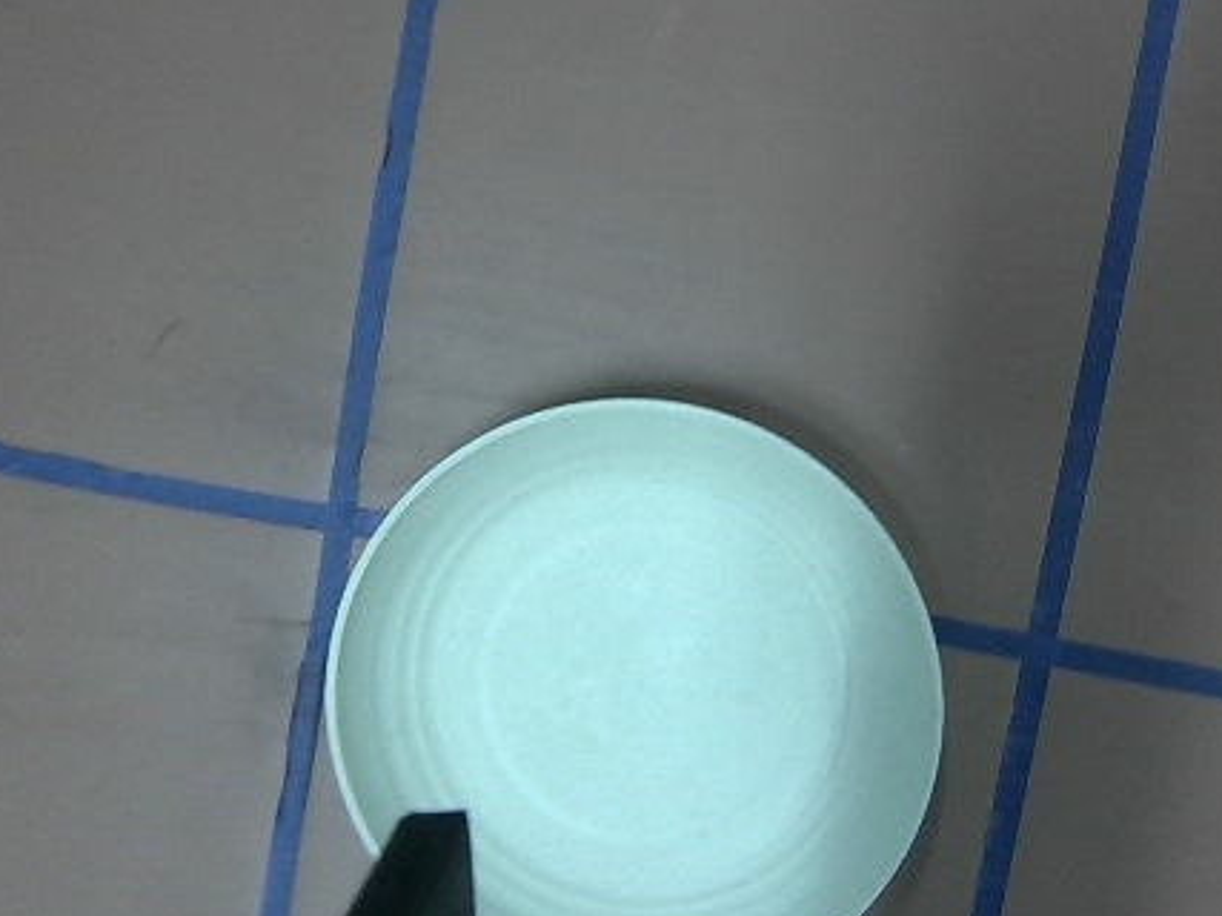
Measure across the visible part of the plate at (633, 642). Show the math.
Real span ≈ 20.0 cm
Opposite edges: (420, 484), (861, 914)
Apparent span = √((861 − 420)² + (914 − 484)²) = 616 px
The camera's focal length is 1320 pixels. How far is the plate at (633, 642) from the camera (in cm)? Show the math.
Depth = focal length × real span ÷ apparent span = 1320 × 20.0 ÷ 616 = 42.9 cm
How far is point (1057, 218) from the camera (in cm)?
44.1
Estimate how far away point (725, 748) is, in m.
0.451
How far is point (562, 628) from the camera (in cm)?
45.1
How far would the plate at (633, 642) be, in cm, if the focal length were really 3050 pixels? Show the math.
Depth = focal length × real span ÷ apparent span = 3050 × 20.0 ÷ 616 = 99.0 cm
